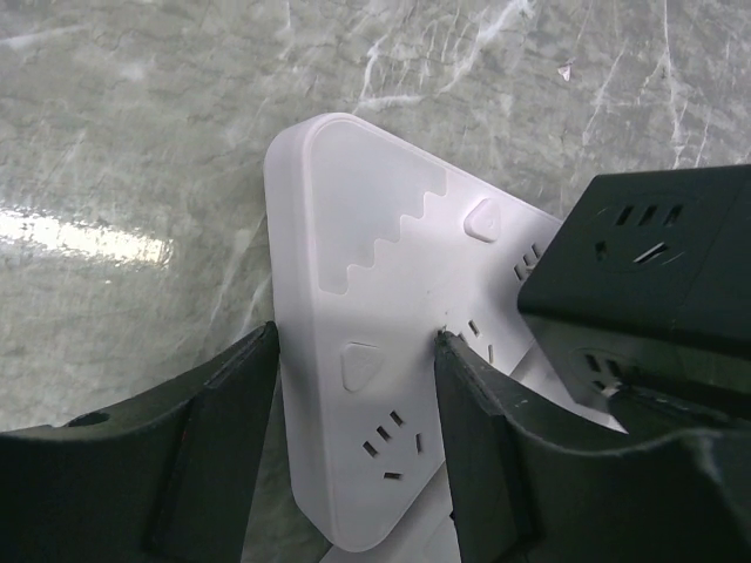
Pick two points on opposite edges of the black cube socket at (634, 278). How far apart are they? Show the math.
Real size ≈ 6.2 cm
Edge pixels: (634, 174), (634, 382)
Apparent size = 382 − 174 = 208 px
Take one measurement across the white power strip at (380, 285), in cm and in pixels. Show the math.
Real size ≈ 10.9 cm
Edge pixels: (290, 462), (443, 162)
Apparent size = √((443 − 290)² + (462 − 162)²) = 337 px
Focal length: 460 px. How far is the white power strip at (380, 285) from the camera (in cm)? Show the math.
Depth = focal length × real size / apparent size = 460 × 10.9 / 337 = 14.9 cm
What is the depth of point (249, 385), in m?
0.117
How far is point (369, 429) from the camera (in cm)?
14.2
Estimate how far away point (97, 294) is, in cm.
14.4
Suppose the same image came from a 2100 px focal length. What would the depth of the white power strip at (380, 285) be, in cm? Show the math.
Depth = focal length × real size / apparent size = 2100 × 10.9 / 337 = 67.9 cm
